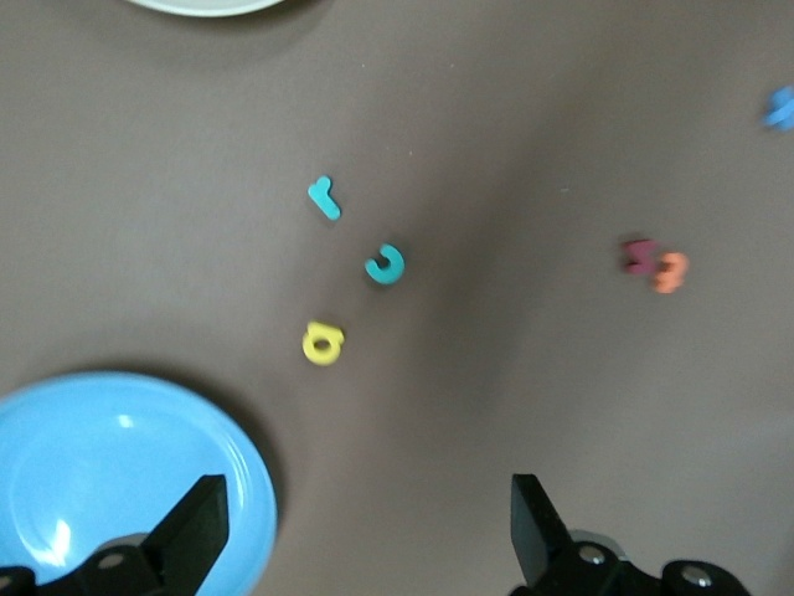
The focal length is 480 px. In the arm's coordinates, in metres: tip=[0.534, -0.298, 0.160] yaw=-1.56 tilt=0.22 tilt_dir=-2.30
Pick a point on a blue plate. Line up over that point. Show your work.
Blue plate: at (103, 450)
Spot straight below the gripper: (344, 339)
Gap right in the picture ≈ -0.158 m
Gap up in the picture ≈ -0.059 m
Picture right, in the arm's axes = (cos(yaw), sin(yaw)) = (cos(-1.56), sin(-1.56)) = (0.011, -1.000)
Picture up, in the arm's axes = (-sin(yaw), cos(yaw)) = (1.000, 0.011)
Move = gap right × picture right + gap up × picture up = -0.158 × (0.011, -1.000) + (-0.059) × (1.000, 0.011) = (-0.061, 0.157) m
New position = tip + move = (0.534, -0.298) + (-0.061, 0.157) = (0.473, -0.141) m
Distance to move = √((-0.061)² + 0.157²) = 0.168 m
Lined up before the move (within 0.02 m)? 0.168 ≥ 0.02, so no
